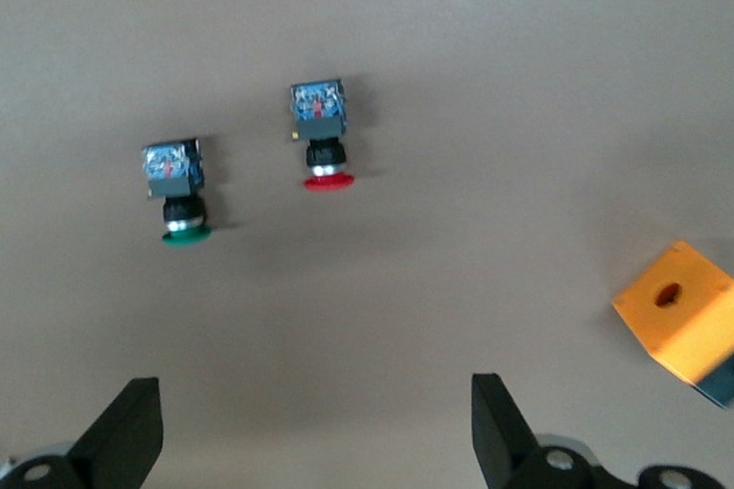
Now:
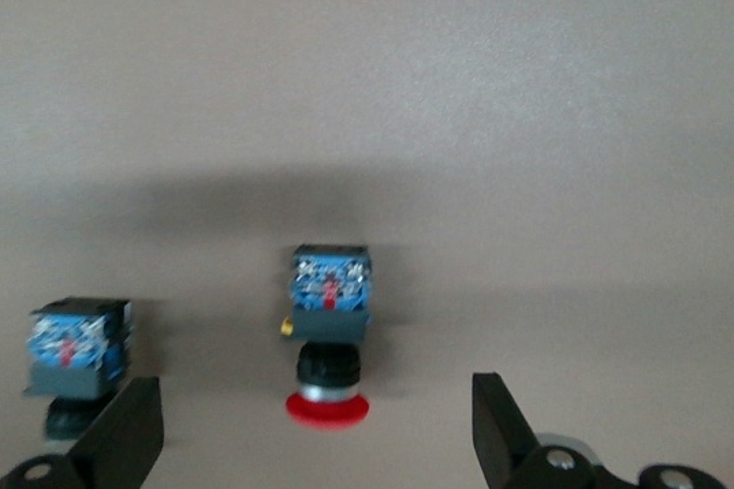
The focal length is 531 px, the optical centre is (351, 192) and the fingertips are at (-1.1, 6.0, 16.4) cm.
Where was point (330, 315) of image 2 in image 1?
[320, 121]
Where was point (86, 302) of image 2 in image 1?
[172, 141]
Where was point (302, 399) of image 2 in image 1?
[312, 175]
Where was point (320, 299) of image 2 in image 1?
[312, 112]
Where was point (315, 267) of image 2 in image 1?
[305, 93]
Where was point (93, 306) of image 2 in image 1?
[177, 141]
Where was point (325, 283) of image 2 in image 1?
[313, 101]
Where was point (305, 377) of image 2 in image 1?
[311, 162]
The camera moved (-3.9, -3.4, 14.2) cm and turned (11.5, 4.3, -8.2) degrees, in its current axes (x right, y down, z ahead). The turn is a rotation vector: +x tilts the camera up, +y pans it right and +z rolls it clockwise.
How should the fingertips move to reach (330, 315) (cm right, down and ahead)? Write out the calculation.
Match in image 1: (320, 121)
Lens distortion: small
Without the rotation = (320, 121) rotated by (-11.5, -4.3, 8.2) degrees = (283, 221)
Disparity in y = 221 - 315 = -94 px
Pixels from centre = 221 - 192 = 29 px
Depth = (focal length · move down - pixels from centre · move ahead) / disparity = (531 · (-3.4) - 29 · 14.2) / (-94) = (-1805.4 - 411.8) / (-94) = -2217.2 / (-94) = 23.6 cm
Right of the camera = (x - centre x) · depth / focal length = (330 - 351) · 23.6 / 531 = -0.9 cm
Down from the camera = (y - centre y) · depth / focal length = (315 - 192) · 23.6 / 531 = 5.5 cm
From the fingertips = (right, down, depth) - fingertips = (-0.9, 5.5, 23.6) - (-1.1, 6.0, 16.4) = (0.2, -0.5, 7.2) cm
Between the fingers? no
